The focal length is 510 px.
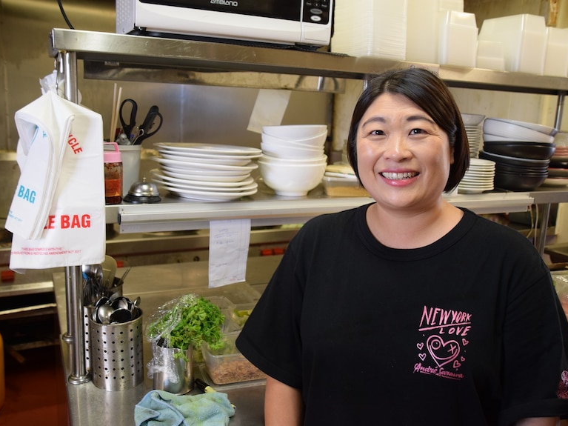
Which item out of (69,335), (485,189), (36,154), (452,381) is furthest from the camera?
(485,189)

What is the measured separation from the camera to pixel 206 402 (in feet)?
4.62

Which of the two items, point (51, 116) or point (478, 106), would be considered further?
point (478, 106)

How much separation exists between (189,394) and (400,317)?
73cm

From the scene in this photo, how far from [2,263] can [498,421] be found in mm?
2813

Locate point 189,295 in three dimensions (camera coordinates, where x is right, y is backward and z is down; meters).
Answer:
(-0.30, -1.61, 0.26)

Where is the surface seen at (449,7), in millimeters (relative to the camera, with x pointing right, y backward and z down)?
(686, -2113, -855)

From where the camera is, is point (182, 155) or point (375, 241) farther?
point (182, 155)

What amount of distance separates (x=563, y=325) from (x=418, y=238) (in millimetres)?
374

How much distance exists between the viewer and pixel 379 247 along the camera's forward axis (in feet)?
4.00

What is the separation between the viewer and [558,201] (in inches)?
88.7

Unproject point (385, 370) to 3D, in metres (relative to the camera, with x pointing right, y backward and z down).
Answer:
(0.23, -1.16, 0.36)

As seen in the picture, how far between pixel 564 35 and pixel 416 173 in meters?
1.68

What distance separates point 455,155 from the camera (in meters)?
1.25

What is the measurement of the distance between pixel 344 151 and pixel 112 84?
6.46ft

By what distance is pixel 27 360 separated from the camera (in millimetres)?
3544

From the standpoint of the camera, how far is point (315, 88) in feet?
6.88

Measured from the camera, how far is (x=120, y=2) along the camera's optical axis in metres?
1.58

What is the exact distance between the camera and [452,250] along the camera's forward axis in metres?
1.17

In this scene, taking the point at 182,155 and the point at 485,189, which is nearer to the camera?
the point at 182,155

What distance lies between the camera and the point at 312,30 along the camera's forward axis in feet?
5.42

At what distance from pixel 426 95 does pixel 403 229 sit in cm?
31

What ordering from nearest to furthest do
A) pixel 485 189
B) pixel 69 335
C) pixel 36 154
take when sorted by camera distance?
pixel 36 154 < pixel 69 335 < pixel 485 189
